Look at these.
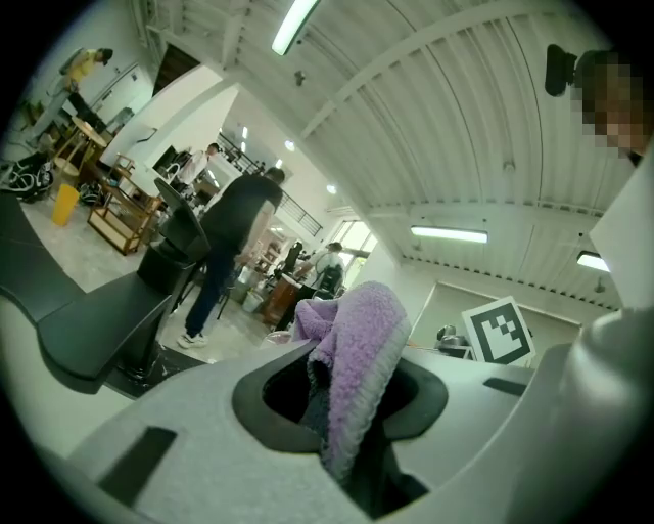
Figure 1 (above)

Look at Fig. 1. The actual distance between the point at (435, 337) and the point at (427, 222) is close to 2.49 meters.
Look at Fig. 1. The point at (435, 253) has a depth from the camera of 3.24 meters.
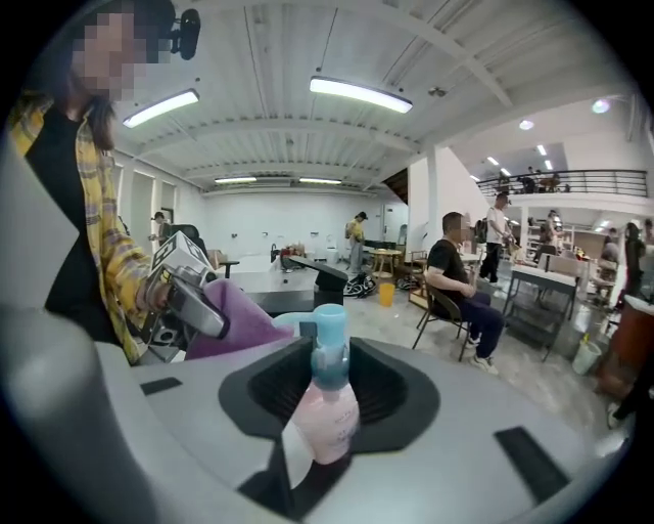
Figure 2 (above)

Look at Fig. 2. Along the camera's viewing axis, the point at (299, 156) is 3.37 meters out.
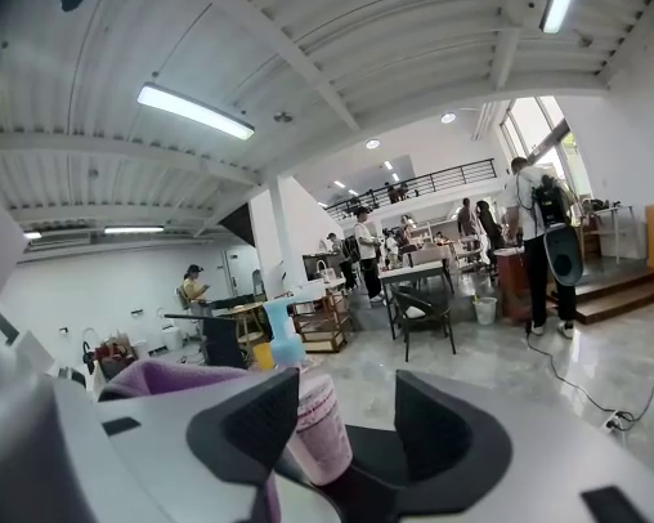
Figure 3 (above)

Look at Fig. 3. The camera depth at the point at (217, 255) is 5.43 meters.
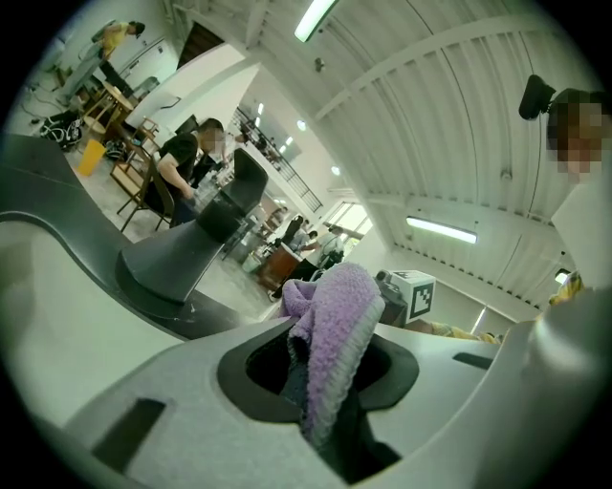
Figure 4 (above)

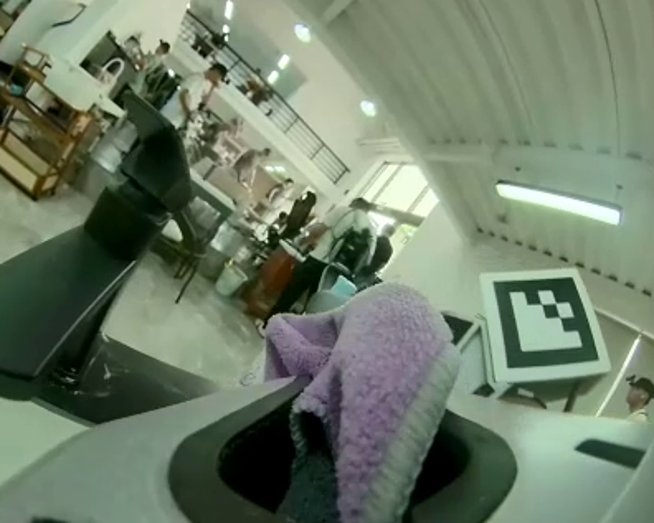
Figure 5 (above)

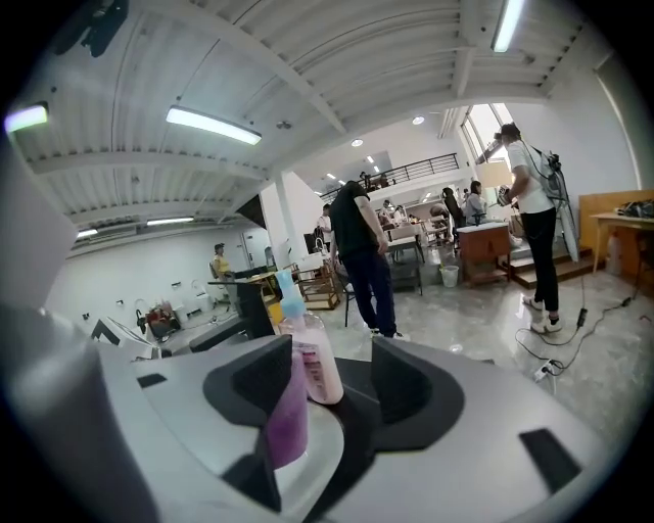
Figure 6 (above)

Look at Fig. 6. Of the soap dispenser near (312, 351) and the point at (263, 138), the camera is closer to the soap dispenser near (312, 351).
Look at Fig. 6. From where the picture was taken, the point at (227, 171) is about 2.30 meters away.
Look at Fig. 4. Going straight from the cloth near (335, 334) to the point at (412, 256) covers 4.50 meters.
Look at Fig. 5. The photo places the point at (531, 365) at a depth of 0.10 meters.
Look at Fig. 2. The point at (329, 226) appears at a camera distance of 5.53 meters.
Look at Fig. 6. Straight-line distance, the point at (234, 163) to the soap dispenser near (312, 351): 3.52 meters.
